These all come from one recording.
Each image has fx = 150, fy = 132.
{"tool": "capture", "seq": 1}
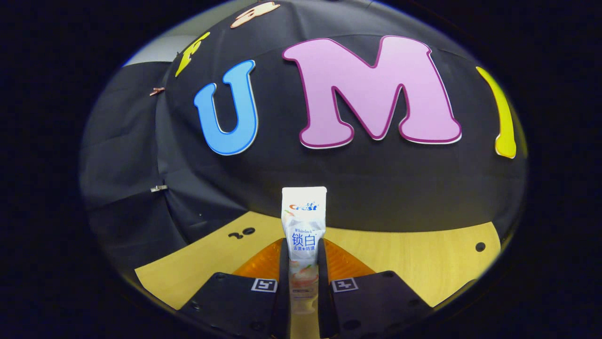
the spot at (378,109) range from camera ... 24 centimetres
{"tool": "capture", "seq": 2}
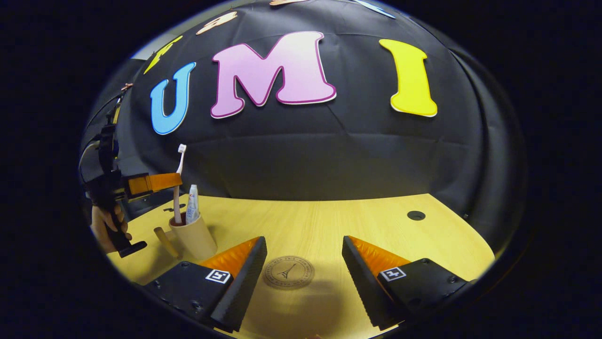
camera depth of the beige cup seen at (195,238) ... 20 centimetres
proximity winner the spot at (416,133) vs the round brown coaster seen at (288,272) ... the round brown coaster seen at (288,272)
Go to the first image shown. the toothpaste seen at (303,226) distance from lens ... 12 centimetres
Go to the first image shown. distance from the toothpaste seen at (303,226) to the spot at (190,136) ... 60 centimetres
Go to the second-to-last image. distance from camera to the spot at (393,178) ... 30 centimetres
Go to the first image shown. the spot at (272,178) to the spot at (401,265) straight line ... 48 centimetres
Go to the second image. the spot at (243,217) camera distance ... 40 centimetres
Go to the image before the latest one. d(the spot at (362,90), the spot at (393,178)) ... 23 centimetres
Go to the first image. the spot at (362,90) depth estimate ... 24 centimetres
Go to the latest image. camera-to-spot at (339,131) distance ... 37 centimetres
